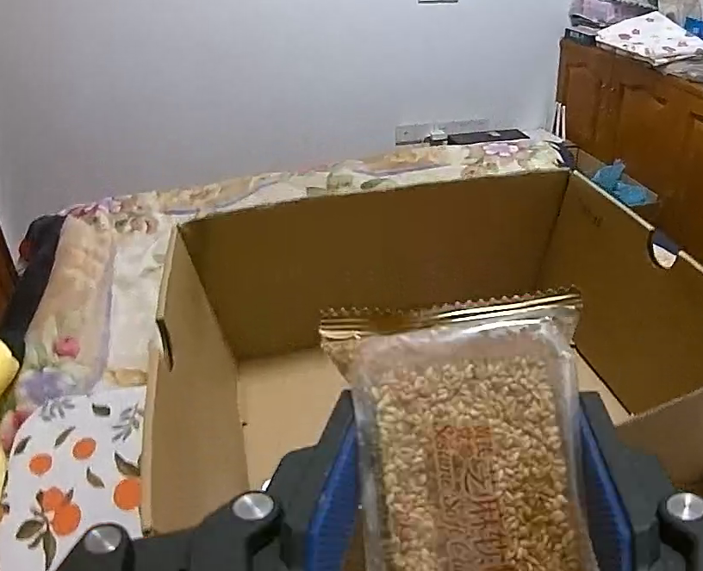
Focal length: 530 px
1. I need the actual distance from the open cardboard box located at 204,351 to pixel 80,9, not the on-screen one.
~190.8 cm
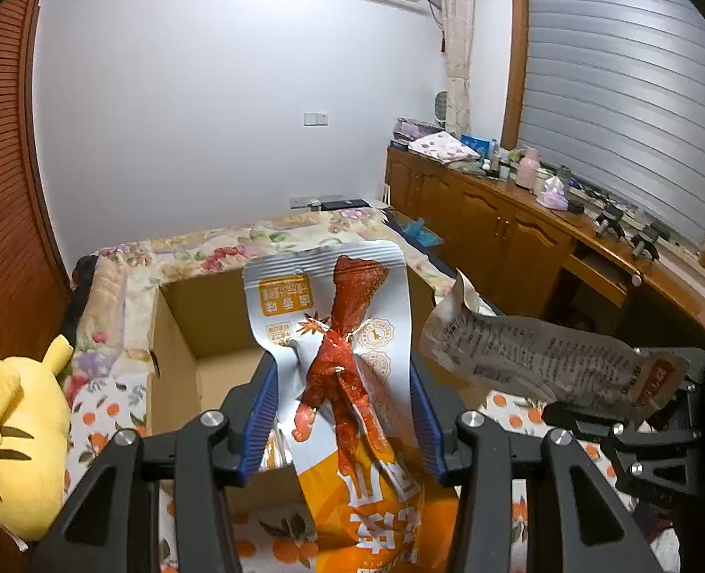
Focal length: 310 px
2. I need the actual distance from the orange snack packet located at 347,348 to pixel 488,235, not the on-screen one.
~164.4 cm
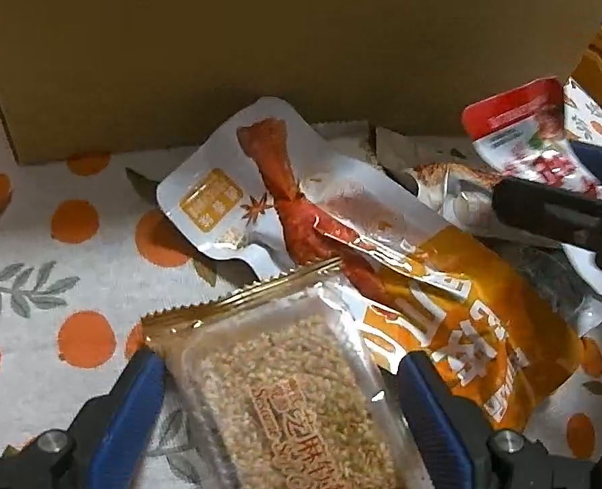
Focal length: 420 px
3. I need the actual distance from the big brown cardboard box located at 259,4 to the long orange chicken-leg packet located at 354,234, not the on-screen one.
~8.9 cm
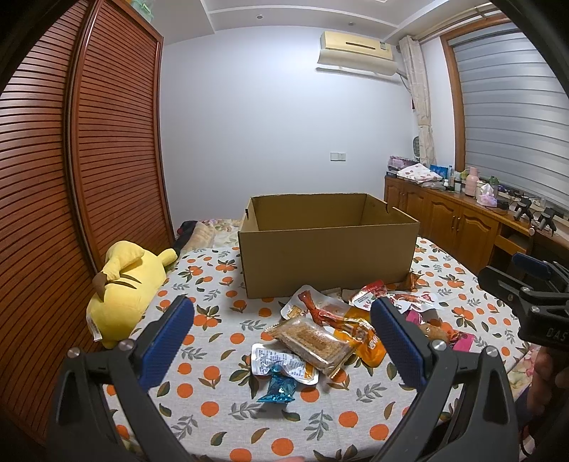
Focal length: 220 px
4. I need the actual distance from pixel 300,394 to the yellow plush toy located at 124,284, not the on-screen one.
~53.0 cm
